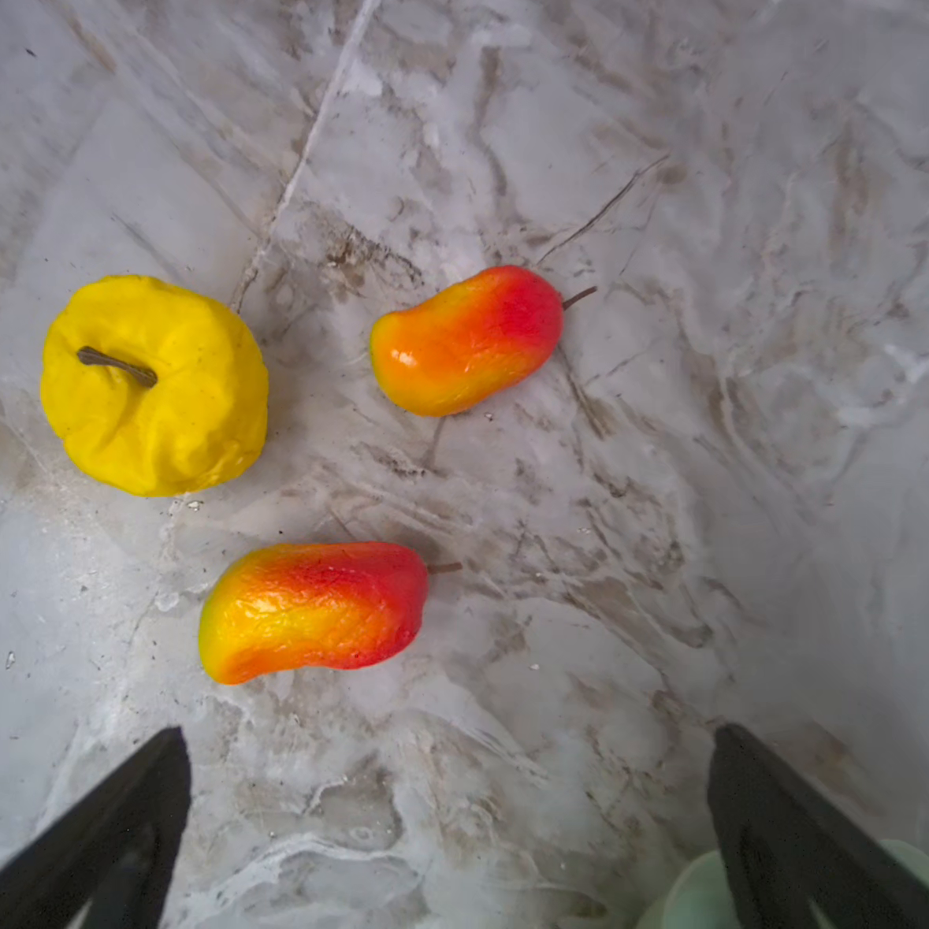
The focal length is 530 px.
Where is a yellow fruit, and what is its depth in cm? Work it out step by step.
Pixel: (153, 384)
Endpoints: (154, 279), (154, 496)
Size in the image = 496 - 279 = 217 px
Real size ≈ 6.0 cm
Depth = focal length × real size / size in the image = 530 × 6.0 / 217 = 14.7 cm
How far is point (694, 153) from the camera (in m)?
0.266
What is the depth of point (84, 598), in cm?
20.0
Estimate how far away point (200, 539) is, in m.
0.210
